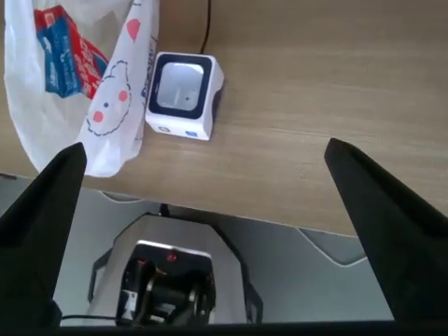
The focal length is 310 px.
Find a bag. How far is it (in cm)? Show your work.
Position in the image: (78, 46)
Opposite edges: (5, 87), (146, 88)
Apparent size = √((146 − 5)² + (88 − 87)²) = 141 px
Actual size ≈ 19.5 cm
Distance from the camera = focal length × actual size ÷ apparent size = 310 × 19.5 ÷ 141 = 42.9 cm
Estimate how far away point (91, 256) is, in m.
1.269
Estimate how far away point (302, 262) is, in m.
1.067
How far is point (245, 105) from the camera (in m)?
0.468
